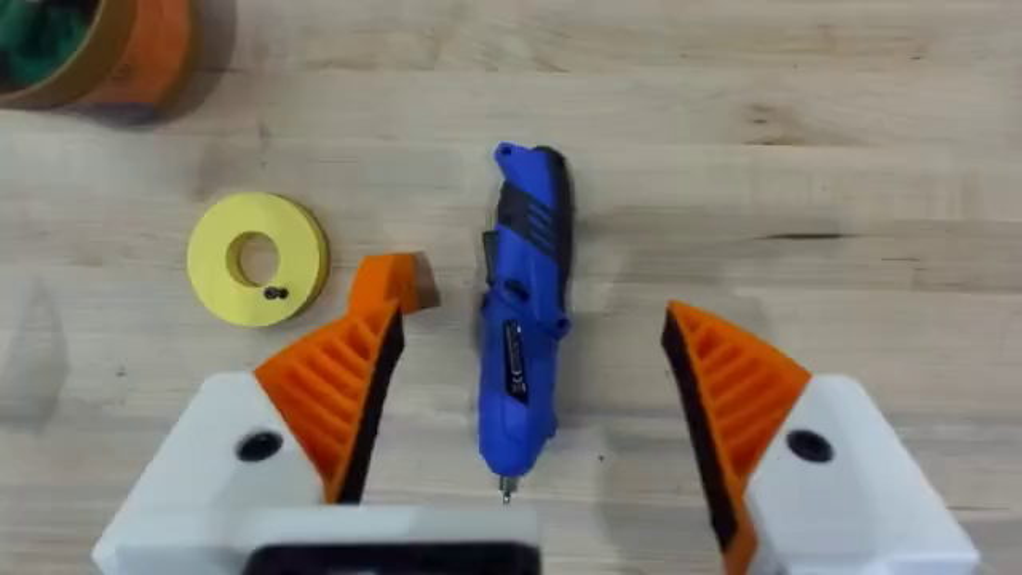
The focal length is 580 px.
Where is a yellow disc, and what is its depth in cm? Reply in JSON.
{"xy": [246, 214], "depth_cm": 37.9}
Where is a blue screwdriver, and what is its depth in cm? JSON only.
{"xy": [530, 238], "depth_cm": 34.8}
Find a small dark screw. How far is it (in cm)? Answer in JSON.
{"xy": [275, 293], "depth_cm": 37.0}
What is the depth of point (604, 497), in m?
0.389
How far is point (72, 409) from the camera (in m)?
0.406
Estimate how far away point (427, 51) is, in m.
0.385
